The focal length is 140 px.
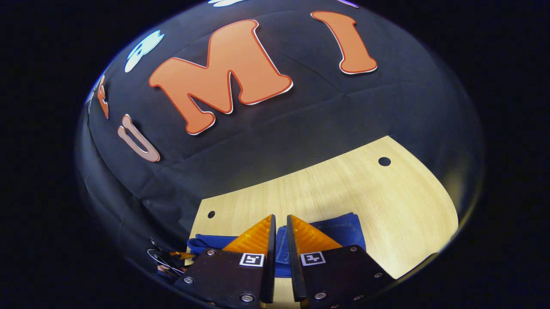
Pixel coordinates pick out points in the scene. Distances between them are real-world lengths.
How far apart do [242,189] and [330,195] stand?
0.42 meters

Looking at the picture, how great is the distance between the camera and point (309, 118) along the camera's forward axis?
0.41 meters

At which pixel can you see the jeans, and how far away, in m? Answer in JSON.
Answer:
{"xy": [343, 231], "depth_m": 0.283}

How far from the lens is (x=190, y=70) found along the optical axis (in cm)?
23.4

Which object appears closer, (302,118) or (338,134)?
(302,118)

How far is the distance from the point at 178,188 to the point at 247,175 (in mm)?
411

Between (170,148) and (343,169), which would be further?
(343,169)

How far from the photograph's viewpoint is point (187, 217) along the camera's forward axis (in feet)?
2.29

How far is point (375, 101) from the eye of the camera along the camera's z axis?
37.1cm

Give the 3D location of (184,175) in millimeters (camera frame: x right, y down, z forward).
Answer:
(-414, 89, 524)

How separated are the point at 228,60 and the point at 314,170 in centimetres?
54.9

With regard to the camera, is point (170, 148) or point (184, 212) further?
point (184, 212)

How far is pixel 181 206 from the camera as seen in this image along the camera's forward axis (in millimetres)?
666

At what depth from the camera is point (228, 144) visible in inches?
17.33

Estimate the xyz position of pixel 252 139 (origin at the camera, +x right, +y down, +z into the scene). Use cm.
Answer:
(-7.6, -6.8, 44.1)

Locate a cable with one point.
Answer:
(165, 263)

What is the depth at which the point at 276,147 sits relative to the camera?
1.584 feet

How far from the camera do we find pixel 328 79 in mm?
309

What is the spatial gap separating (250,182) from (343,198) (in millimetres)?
409
